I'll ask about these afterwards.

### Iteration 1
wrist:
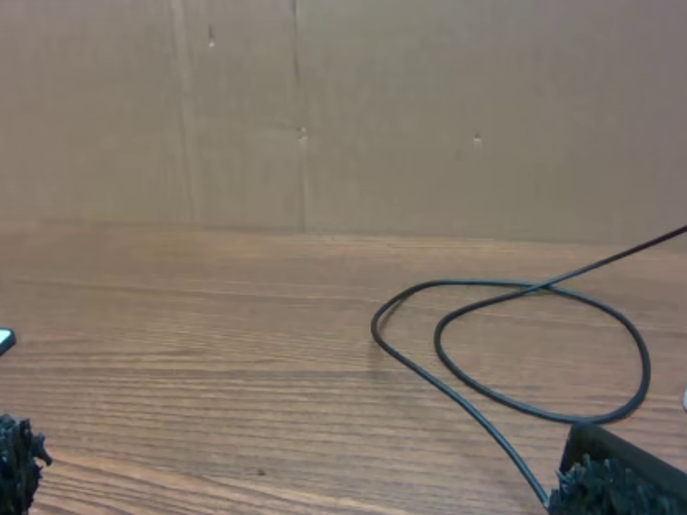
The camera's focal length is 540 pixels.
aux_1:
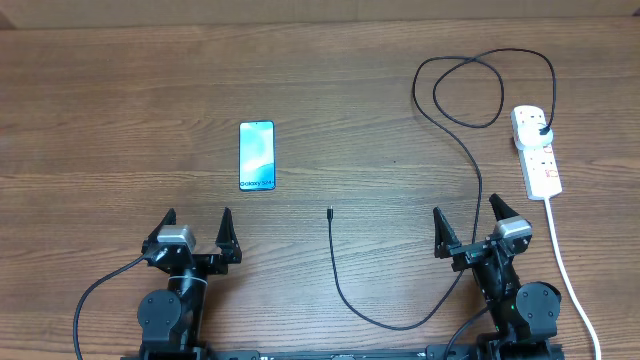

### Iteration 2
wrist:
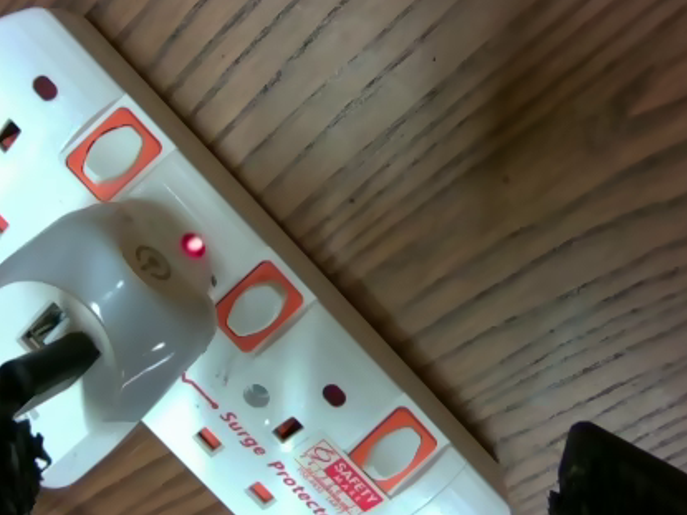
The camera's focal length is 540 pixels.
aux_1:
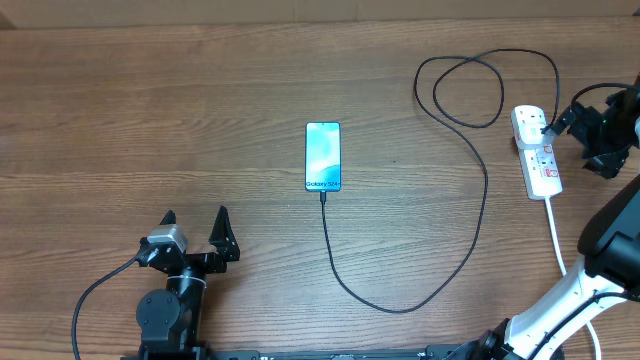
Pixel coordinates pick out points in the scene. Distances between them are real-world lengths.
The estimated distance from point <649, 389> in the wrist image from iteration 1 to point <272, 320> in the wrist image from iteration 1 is 29.4 centimetres.
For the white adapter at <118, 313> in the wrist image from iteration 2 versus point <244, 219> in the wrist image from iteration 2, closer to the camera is the white adapter at <118, 313> in the wrist image from iteration 2.
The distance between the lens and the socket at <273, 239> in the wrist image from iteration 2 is 14.7 centimetres.
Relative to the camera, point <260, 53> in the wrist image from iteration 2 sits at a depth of 14.5 centimetres.
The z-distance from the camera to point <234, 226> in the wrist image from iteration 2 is 14.0 centimetres.
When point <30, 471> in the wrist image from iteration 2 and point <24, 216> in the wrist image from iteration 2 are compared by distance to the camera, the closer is point <30, 471> in the wrist image from iteration 2.
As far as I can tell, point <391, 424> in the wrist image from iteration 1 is 36.1 centimetres from the camera.
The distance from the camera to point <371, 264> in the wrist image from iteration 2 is 15.8 centimetres.
